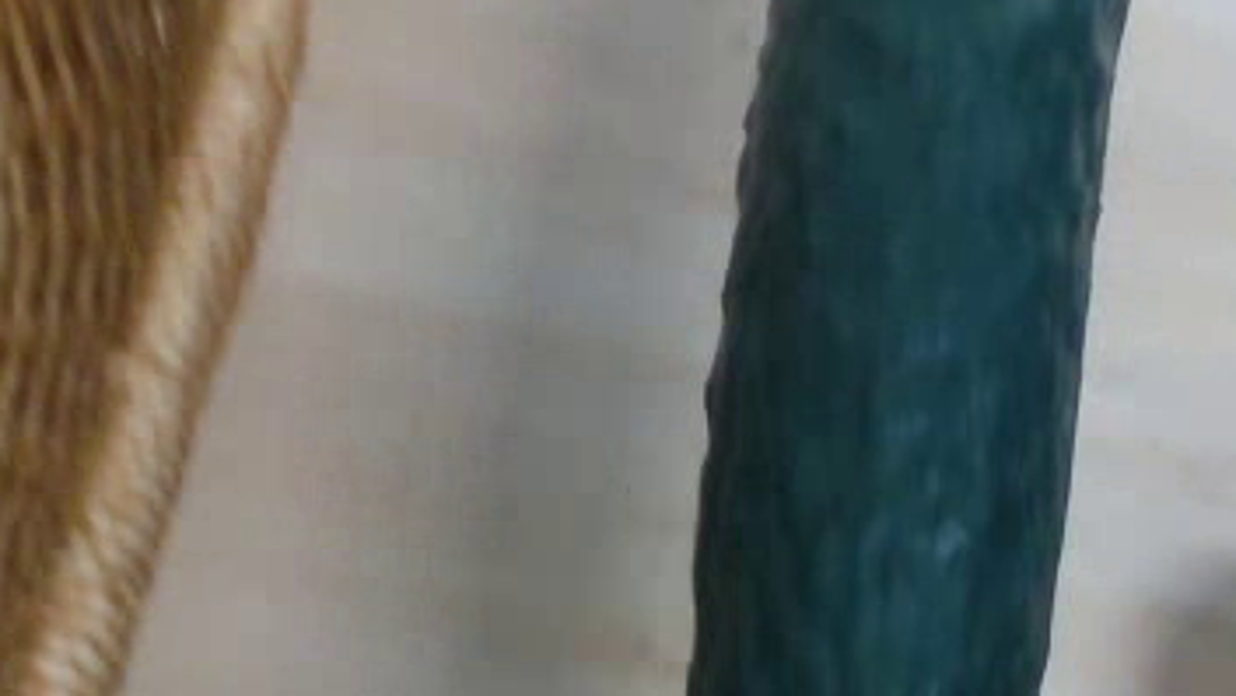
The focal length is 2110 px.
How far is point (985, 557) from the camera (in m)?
0.184
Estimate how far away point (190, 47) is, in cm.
25.6
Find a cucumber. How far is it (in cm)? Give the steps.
Location: (926, 131)
Opposite edges: (711, 427), (1070, 468)
Size in the image = sqrt((1070 - 711)**2 + (468 - 427)**2) = 361 px
Actual size ~ 3.2 cm
Depth = focal length * actual size / size in the image = 2110 * 3.2 / 361 = 18.7 cm
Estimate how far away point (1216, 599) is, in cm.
30.4
